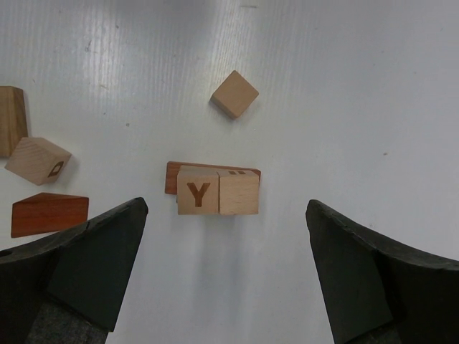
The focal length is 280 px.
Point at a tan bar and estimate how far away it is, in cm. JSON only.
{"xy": [12, 120], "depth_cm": 23.7}
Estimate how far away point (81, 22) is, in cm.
24.7
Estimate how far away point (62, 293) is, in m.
0.080
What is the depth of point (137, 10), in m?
0.252
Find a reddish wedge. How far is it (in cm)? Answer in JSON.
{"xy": [49, 213], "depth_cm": 24.0}
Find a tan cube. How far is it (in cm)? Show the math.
Position in the image: (37, 160)
Endpoints: (27, 180), (49, 141)
Size in the image = √((49 − 27)² + (180 − 141)²) = 45 px
Physical size ≈ 3.8 cm
Distance = focal length × physical size / size in the image = 280 × 3.8 / 45 = 23.6 cm
